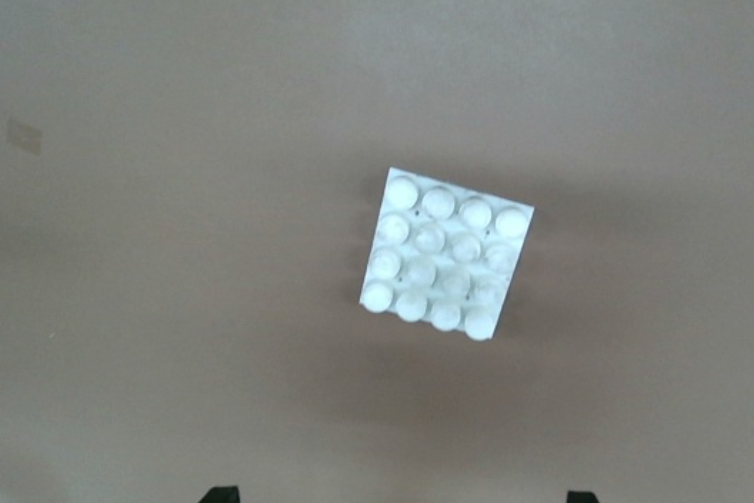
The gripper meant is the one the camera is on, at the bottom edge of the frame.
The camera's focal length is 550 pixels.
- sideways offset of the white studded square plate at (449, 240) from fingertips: right: 2 centimeters
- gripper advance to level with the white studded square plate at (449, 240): 33 centimeters
